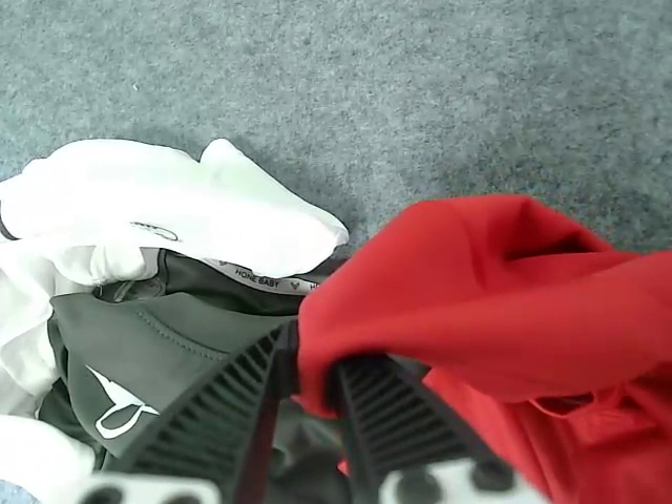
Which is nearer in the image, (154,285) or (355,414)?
(355,414)

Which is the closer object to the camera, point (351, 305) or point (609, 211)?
point (351, 305)

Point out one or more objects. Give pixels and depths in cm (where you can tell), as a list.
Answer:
- dark grey shirt [137,337]: 21.5 cm
- red shirt [473,285]
- white shirt [158,210]: 20.2 cm

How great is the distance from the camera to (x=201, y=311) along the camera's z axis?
220 mm

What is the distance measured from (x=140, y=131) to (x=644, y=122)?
284 mm

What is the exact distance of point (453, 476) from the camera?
0.075 metres

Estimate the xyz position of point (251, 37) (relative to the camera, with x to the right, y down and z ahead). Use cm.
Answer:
(-5.1, -13.2, 29.1)

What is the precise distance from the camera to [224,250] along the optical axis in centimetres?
21.6

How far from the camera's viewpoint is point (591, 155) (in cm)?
23.0

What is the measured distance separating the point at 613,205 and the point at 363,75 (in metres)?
0.146

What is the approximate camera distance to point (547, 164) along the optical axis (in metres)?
0.236

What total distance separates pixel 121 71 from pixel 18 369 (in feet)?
0.639

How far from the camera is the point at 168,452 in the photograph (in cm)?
8.3

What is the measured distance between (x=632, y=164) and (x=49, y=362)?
1.045ft

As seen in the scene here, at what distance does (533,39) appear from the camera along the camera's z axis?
0.244 metres

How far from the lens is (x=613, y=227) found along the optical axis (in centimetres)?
22.4

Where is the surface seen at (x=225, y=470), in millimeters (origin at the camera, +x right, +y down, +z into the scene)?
(-18, 37, 80)

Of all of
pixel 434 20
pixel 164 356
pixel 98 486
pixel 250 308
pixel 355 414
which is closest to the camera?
pixel 98 486
